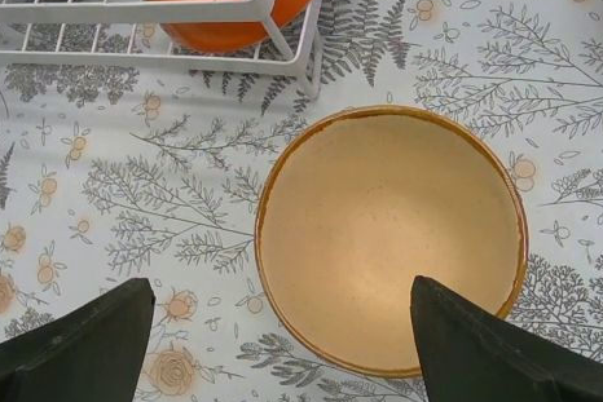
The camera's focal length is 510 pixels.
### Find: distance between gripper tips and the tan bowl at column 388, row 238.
Distance is 11.8 cm.

